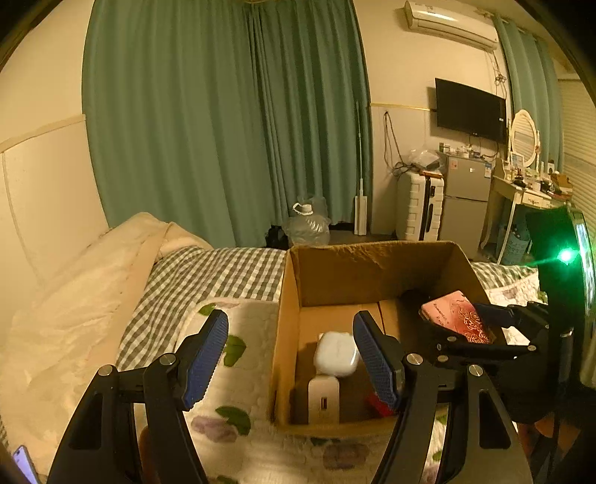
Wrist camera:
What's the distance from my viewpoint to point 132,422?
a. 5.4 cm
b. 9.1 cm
a. 5.4 cm
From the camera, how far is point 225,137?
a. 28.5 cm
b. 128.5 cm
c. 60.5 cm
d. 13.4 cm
b. 128.5 cm
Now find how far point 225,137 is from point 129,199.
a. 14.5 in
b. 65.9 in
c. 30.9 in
c. 30.9 in
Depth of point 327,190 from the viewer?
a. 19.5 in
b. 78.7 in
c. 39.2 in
b. 78.7 in
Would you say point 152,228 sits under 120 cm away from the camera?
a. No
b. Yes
b. Yes
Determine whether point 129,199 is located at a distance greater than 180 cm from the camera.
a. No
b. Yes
a. No
